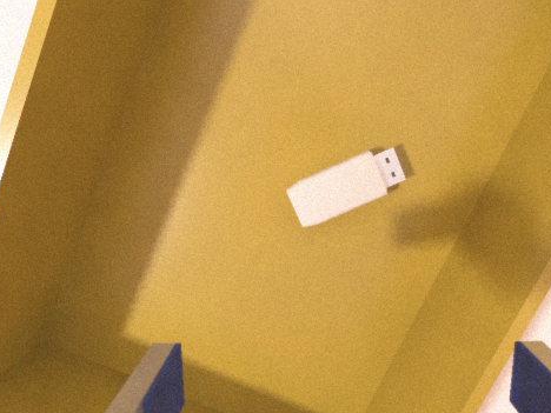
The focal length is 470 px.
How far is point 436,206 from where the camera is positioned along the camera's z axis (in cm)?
19.5

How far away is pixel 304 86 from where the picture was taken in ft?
0.63

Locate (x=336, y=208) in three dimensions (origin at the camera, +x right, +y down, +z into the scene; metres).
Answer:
(0.025, 0.001, 0.188)

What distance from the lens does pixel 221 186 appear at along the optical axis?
20.0 cm

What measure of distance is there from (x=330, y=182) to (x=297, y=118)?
0.100ft

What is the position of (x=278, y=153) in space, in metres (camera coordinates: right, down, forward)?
(0.001, -0.022, 0.196)

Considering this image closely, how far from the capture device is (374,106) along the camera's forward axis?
0.623ft

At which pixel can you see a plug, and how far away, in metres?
(345, 186), 0.186 metres

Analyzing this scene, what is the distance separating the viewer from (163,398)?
91mm

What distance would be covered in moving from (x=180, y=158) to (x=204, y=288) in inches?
2.28

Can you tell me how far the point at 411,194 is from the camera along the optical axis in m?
0.20

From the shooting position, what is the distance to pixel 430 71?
0.610ft

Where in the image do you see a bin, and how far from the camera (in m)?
(208,232), 0.204 m

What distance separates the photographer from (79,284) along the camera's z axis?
8.38 inches
